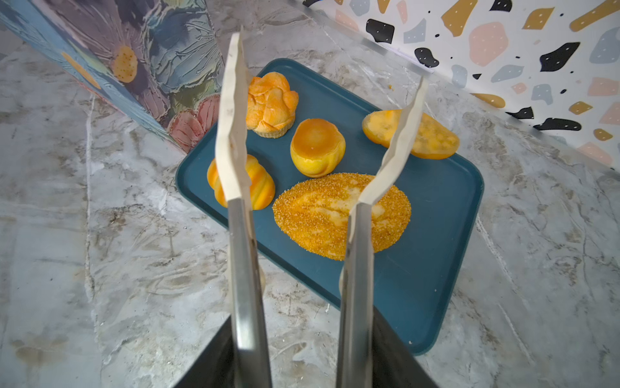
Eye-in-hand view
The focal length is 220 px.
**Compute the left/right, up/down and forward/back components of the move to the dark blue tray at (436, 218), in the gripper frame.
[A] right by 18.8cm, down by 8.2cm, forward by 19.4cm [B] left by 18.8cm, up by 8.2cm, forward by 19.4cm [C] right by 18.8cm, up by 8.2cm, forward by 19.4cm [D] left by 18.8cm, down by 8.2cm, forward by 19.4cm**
[A]

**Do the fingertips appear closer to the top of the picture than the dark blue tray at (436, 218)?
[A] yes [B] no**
[B]

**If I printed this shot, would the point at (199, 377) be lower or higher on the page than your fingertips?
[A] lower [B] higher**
[A]

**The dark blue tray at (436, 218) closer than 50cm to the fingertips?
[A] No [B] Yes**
[B]

